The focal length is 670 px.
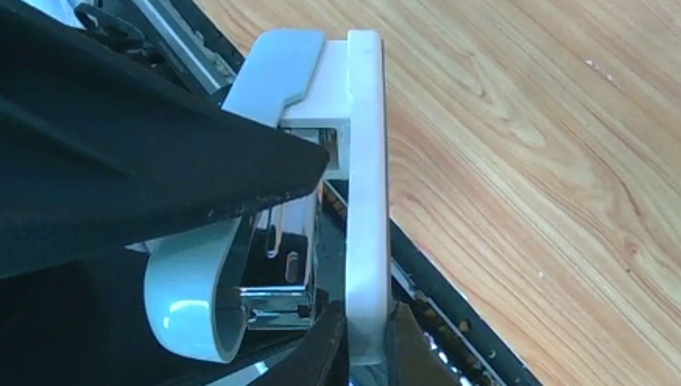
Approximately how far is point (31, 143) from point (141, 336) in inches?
2.33

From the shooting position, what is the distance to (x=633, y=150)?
0.236m

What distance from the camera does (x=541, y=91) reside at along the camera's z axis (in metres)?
0.261

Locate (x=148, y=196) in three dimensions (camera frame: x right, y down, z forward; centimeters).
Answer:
(-3.5, 0.1, 12.7)

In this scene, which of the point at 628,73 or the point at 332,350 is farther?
the point at 628,73

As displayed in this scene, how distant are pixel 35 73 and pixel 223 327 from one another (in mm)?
66

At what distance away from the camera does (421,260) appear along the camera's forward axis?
32.6cm

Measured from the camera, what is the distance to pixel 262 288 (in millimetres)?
148

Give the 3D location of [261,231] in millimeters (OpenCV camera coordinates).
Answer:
(-18, 9, 155)

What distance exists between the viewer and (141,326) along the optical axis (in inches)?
6.79

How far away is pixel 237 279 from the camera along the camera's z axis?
0.146 metres

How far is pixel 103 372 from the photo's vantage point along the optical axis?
164 millimetres

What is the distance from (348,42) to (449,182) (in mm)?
128

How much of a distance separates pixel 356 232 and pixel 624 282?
0.149 m

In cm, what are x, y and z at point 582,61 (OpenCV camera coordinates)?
(9.1, -4.9, 24.7)

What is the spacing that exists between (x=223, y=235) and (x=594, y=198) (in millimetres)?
162

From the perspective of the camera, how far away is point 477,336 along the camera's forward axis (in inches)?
12.10

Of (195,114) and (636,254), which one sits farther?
(636,254)

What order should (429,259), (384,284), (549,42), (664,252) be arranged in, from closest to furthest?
(384,284)
(664,252)
(549,42)
(429,259)

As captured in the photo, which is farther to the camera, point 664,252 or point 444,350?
point 444,350

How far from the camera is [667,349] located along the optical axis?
0.235m

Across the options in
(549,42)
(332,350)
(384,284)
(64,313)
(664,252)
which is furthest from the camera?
(549,42)

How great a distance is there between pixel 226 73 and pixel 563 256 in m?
0.242
